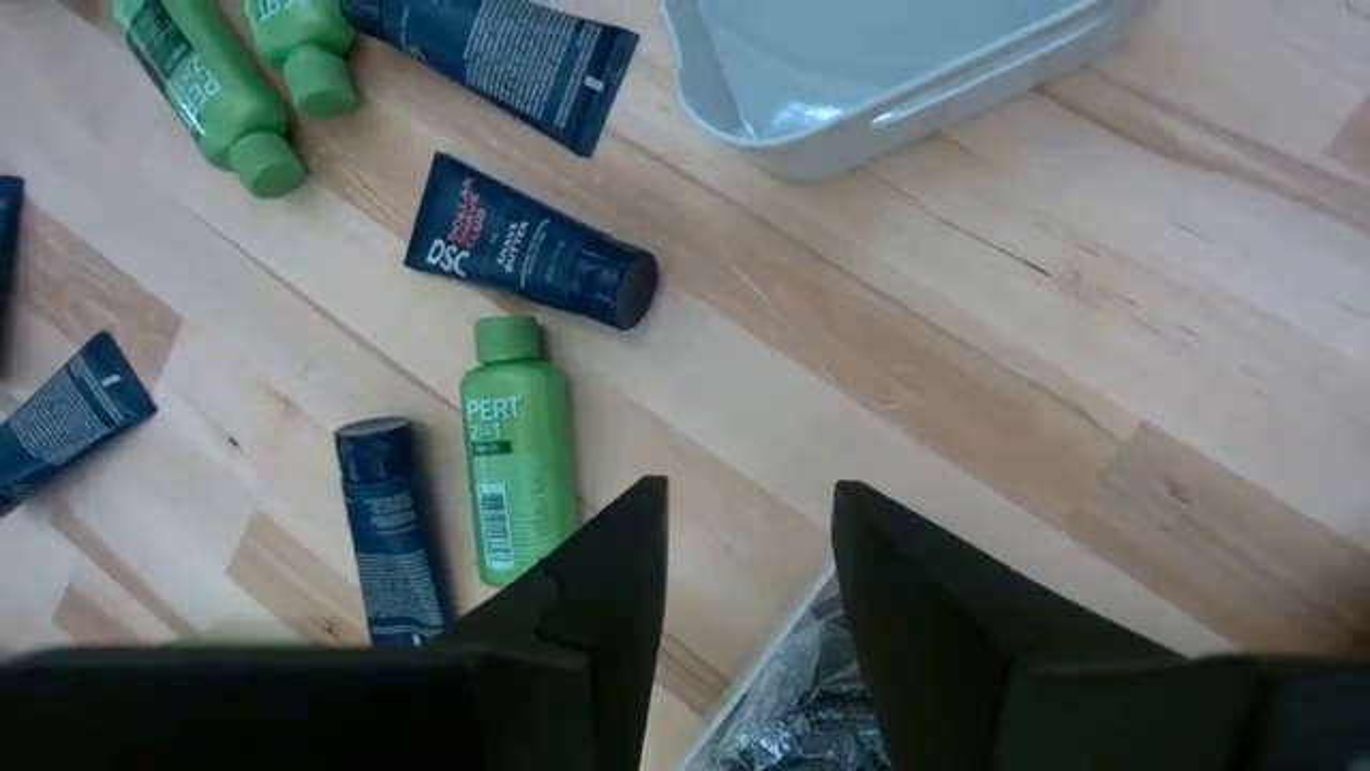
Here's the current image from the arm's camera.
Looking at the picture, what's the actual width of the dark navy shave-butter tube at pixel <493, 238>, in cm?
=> about 3.3 cm
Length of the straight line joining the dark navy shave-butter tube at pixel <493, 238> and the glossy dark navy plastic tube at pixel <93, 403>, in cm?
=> about 22.1 cm
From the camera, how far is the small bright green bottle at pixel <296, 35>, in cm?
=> about 25.8 cm
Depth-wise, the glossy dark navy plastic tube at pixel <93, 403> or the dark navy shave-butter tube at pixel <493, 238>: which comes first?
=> the dark navy shave-butter tube
